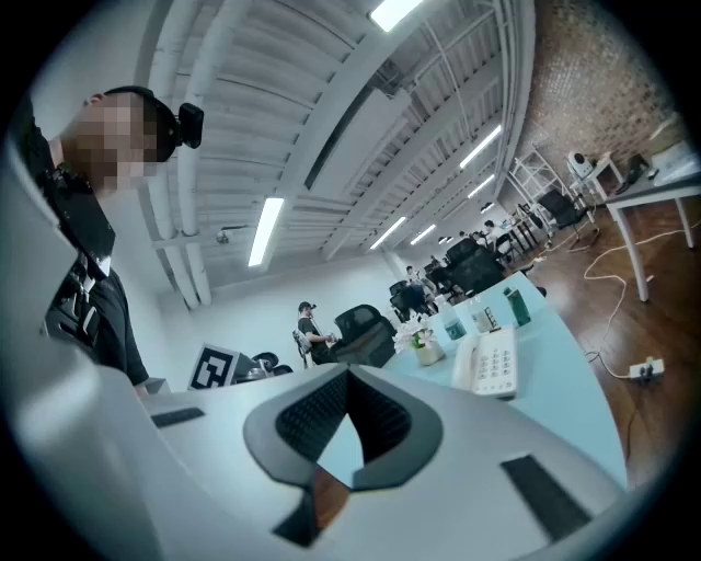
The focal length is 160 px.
Measured in 3D, the distance from the point at 313,290 to the point at 427,332 is eleven feet.
The point at 480,208 and the point at 252,299 are twenty-two feet apart.
The point at 457,261 and the point at 272,324 sit about ten feet from each other.
The depth of the point at 252,299 is nine feet.
Looking through the camera, the point at 202,245 is about seven feet away.
Depth-wise, of the point at 272,324 and the point at 427,332, the nearer is the point at 427,332.
The distance between the lens and the point at 480,208 is fourteen feet.
